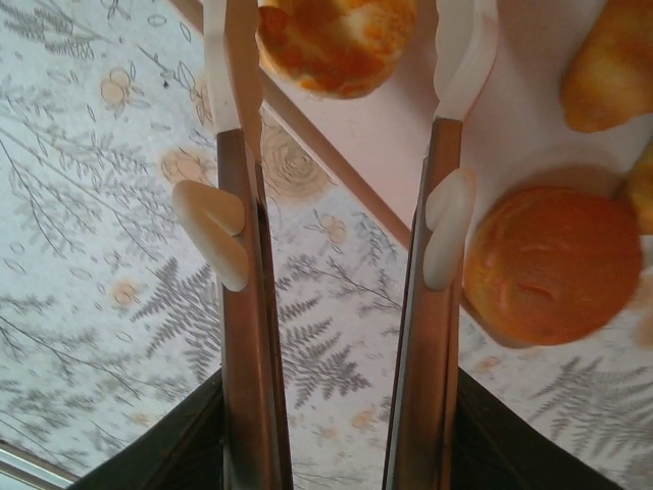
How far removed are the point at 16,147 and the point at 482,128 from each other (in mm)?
226

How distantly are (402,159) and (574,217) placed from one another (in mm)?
88

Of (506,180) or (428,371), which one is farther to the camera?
(506,180)

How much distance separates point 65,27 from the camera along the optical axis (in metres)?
0.17

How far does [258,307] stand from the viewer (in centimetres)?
7.8

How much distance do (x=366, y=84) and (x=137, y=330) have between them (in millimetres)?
186

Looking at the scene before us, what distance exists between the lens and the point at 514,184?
0.22m

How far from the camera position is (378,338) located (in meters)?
0.26

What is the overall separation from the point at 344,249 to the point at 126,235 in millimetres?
117

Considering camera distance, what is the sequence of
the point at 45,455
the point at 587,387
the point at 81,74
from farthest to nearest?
the point at 587,387 → the point at 45,455 → the point at 81,74

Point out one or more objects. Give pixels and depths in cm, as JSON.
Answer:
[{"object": "round bun", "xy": [551, 265], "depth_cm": 19.2}, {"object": "orange pastry", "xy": [332, 36], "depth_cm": 14.0}, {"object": "grey fern-print cloth", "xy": [327, 337], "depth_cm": 25.1}]

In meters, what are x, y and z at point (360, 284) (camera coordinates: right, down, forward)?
(0.019, 0.021, 0.237)

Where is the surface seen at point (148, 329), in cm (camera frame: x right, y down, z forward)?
(-10.5, 4.7, 23.2)

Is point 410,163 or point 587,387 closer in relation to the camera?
point 410,163

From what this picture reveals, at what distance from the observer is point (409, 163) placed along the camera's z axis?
0.680ft

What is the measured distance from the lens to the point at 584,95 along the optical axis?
0.602 feet

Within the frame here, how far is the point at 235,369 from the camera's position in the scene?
75 mm

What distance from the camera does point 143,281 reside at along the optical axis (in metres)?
0.22
